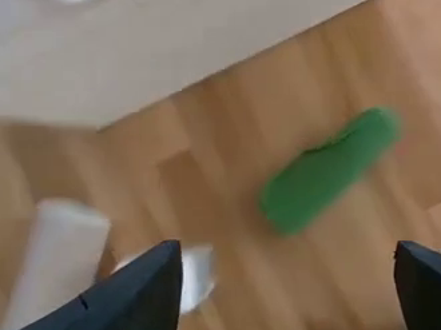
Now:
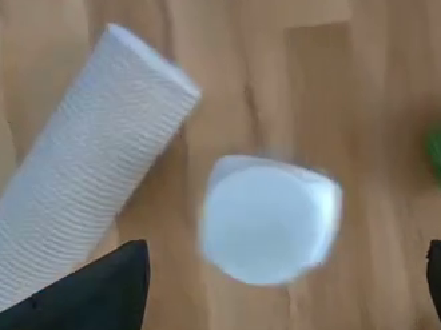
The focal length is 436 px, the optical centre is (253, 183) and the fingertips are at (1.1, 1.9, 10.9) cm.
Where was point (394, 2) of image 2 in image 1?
[213, 127]
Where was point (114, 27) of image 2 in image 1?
[44, 203]
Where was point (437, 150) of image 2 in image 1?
[265, 209]
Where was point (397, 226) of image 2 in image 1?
[270, 266]
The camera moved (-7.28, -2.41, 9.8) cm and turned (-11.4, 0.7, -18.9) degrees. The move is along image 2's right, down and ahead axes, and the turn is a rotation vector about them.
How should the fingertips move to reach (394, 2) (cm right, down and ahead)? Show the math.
Same point in image 1: (213, 127)
Lens distortion: small
With the camera's turn undone = (213, 127) rotated by (11.4, -0.7, 18.9) degrees = (242, 25)
Shift in x = 242 - 394 = -152 px
Pixels from centre = 242 - 253 = -11 px
Depth = (focal length * move right - pixels from centre * move ahead) / shift = (436 * (-7.28) - (-11) * 9.8) / (-152) = (-3174.08 - (-107.8)) / (-152) = -3066.28 / (-152) = 20.2 cm
Right of the camera = (x - centre x) * depth / focal length = (394 - 253) * 20.2 / 436 = 6.5 cm
Down from the camera = (y - centre y) * depth / focal length = (2 - 183) * 20.2 / 436 = -8.4 cm
From the fingertips = (right, down, depth) - fingertips = (6.5, -8.4, 20.2) - (1.1, 1.9, 10.9) = (5.4, -10.3, 9.3) cm
If I closed now, would that point be between the fingertips? no
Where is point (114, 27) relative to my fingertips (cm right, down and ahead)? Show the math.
Same point in image 1: (44, 203)
Lens distortion: small
With the camera's turn undone = (44, 203) rotated by (11.4, -0.7, 18.9) degrees = (51, 45)
Shift in x = 51 - 114 = -63 px
Pixels from centre = 51 - 253 = -202 px
Depth = (focal length * move right - pixels from centre * move ahead) / shift = (436 * (-7.28) - (-202) * 9.8) / (-63) = (-3174.08 - (-1979.6)) / (-63) = -1194.48 / (-63) = 19.0 cm
Right of the camera = (x - centre x) * depth / focal length = (114 - 253) * 19.0 / 436 = -6.1 cm
Down from the camera = (y - centre y) * depth / focal length = (27 - 183) * 19.0 / 436 = -6.8 cm
From the fingertips = (right, down, depth) - fingertips = (-6.1, -6.8, 19.0) - (1.1, 1.9, 10.9) = (-7.2, -8.7, 8.1) cm
If I closed now, would that point be between the fingertips? no
